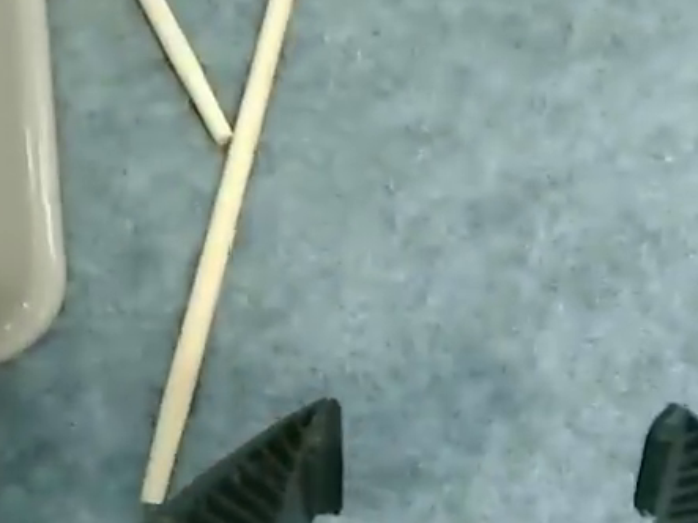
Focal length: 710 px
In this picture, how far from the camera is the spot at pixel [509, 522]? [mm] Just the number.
147
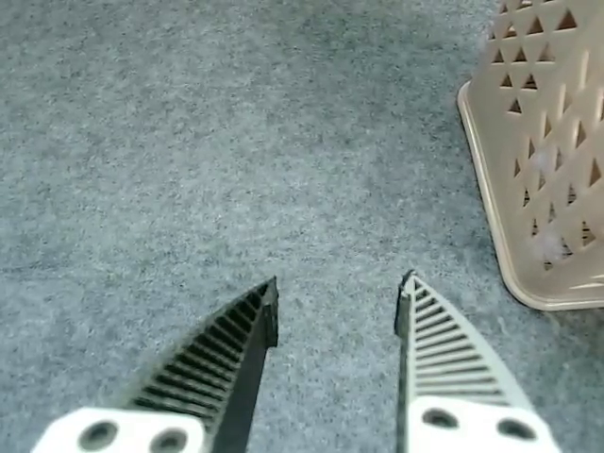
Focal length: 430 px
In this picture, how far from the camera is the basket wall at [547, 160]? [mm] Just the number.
177
